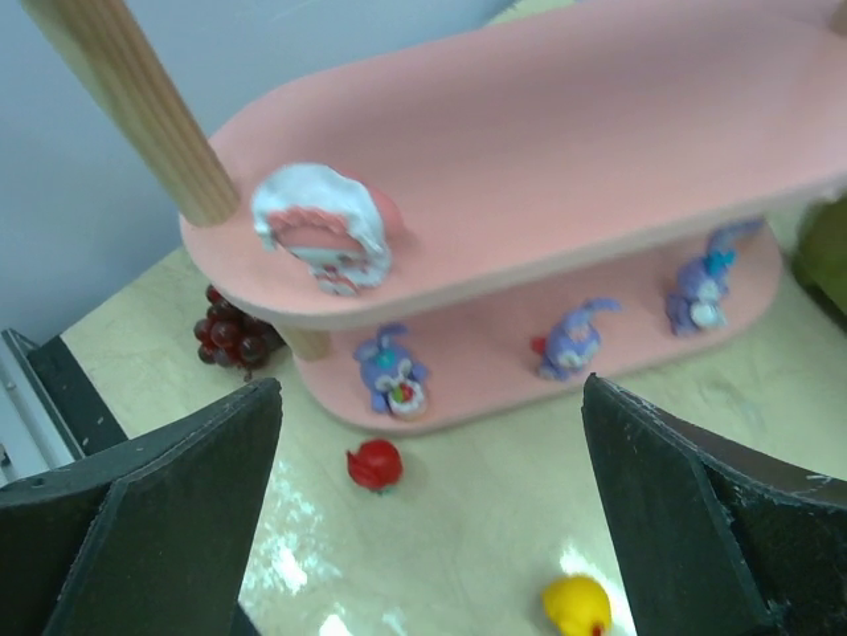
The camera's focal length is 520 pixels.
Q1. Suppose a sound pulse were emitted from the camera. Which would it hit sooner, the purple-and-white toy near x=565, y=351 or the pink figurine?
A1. The pink figurine

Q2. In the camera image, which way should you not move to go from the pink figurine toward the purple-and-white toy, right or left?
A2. Left

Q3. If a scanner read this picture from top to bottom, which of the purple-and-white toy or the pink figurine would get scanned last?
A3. The purple-and-white toy

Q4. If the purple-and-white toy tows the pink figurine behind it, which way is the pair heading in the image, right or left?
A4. Right

